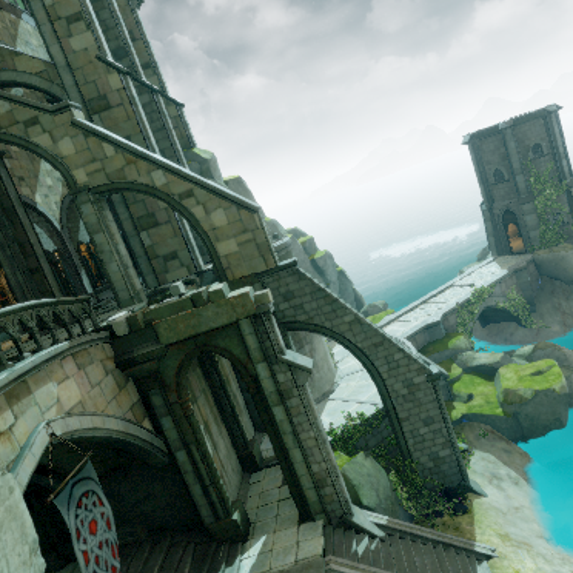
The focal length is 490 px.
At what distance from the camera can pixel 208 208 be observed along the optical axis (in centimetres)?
1816

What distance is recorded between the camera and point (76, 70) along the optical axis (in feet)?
70.7

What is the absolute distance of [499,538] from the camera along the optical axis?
17.4 meters

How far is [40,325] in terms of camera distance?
19544mm

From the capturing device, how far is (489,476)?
21.1 meters

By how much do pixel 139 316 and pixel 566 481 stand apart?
19419mm

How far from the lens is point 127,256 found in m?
19.1

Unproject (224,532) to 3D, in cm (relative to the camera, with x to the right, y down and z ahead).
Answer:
(-195, 784, 1609)

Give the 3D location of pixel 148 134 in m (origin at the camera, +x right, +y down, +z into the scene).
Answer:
(-6.02, -6.71, 22.00)

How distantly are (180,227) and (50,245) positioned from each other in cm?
563

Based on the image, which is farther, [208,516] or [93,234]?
[93,234]

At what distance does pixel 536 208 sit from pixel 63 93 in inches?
1219

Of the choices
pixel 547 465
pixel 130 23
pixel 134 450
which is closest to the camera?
pixel 134 450

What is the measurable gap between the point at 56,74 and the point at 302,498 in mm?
19859

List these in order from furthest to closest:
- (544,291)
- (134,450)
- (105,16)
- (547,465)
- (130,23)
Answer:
(544,291), (130,23), (105,16), (547,465), (134,450)

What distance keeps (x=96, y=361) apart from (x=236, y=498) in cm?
795

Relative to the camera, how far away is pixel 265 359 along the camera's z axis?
1497 cm

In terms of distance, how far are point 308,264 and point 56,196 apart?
56.0 feet

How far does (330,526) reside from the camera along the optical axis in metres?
15.9

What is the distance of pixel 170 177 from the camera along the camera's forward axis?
18.0 meters

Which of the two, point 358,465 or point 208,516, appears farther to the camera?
point 358,465

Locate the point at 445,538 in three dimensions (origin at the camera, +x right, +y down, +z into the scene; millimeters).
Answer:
(5465, 8560, 16675)

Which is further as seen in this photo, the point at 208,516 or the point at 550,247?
the point at 550,247
